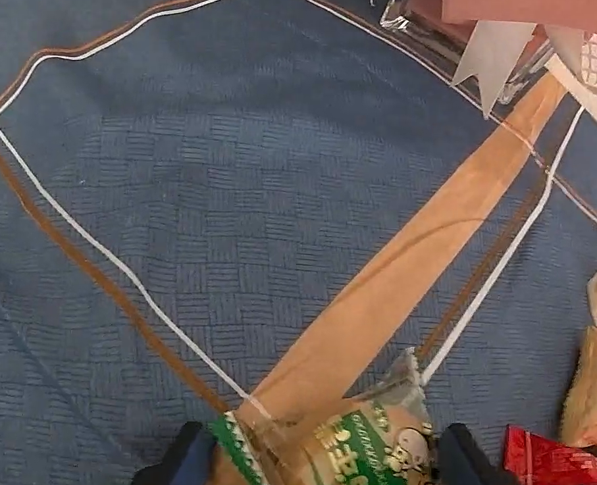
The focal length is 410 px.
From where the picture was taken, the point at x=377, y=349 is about 0.138 metres away.
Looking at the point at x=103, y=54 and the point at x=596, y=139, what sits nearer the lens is the point at x=103, y=54.
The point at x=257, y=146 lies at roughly 0.169 metres from the camera.
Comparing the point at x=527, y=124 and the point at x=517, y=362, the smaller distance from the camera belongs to the point at x=517, y=362.
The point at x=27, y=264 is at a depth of 0.122 metres.
